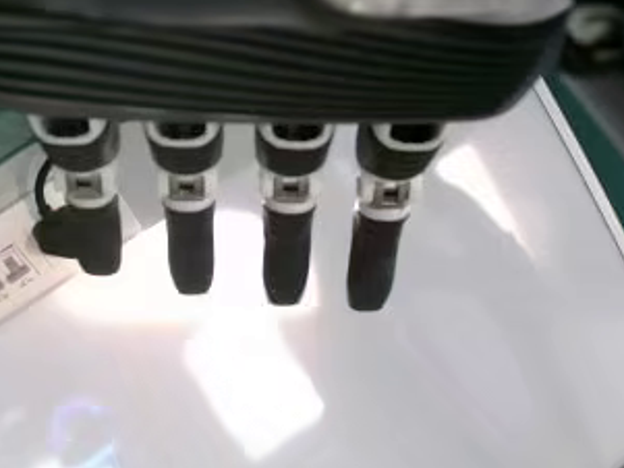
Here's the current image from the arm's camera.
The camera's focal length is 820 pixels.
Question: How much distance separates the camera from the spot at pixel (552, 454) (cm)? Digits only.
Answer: 69

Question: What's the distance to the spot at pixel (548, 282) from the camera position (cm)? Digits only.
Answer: 67

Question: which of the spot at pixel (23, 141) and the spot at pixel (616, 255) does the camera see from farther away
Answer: spot at pixel (616, 255)

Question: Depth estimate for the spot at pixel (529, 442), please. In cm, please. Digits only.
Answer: 69

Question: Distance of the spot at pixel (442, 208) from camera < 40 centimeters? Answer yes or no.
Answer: no

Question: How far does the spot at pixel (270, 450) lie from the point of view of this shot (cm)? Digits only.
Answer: 63

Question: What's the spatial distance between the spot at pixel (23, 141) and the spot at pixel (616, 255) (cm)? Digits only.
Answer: 49

